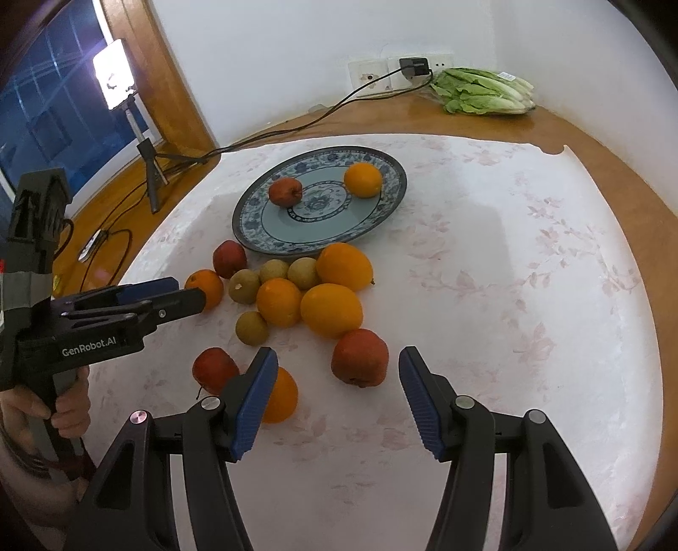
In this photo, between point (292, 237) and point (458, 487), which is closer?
point (458, 487)

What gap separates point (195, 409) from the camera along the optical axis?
0.224ft

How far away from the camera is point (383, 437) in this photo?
127mm

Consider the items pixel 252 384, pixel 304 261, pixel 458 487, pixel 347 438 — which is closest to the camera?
pixel 458 487

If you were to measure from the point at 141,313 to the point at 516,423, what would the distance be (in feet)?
0.614

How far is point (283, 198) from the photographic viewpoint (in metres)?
0.240

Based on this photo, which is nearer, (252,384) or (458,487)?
(458,487)

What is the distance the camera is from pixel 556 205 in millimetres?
181

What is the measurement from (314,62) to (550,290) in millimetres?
573

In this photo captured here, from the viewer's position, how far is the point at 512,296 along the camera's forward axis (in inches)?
6.01

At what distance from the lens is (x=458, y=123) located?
1.080 ft

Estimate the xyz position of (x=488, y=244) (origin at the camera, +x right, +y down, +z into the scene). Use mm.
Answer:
(118, -32, 180)

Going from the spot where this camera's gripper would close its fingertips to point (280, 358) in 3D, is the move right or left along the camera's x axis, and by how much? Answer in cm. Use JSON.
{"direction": "left", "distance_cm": 4.0}

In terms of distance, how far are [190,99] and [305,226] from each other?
455 millimetres

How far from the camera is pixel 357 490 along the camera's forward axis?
111mm

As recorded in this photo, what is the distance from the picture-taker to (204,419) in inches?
2.54

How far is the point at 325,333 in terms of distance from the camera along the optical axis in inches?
6.04

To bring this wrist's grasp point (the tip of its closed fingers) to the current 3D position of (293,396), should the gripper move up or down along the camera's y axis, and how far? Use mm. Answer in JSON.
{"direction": "down", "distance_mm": 25}

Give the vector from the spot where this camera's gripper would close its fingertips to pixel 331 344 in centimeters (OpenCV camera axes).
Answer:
(-0.6, 0.2, 3.8)

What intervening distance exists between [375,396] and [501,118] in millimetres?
489

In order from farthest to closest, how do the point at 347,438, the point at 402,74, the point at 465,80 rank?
the point at 402,74, the point at 465,80, the point at 347,438

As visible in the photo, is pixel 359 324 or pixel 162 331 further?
pixel 162 331

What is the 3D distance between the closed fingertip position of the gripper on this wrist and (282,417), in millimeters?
49

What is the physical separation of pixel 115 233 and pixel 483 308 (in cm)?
67.2

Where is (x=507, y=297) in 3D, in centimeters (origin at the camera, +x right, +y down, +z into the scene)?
(11.6, 0.8, 15.3)

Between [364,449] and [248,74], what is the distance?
616mm

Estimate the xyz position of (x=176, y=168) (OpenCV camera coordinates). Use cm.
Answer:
(-37.0, -26.8, 47.3)
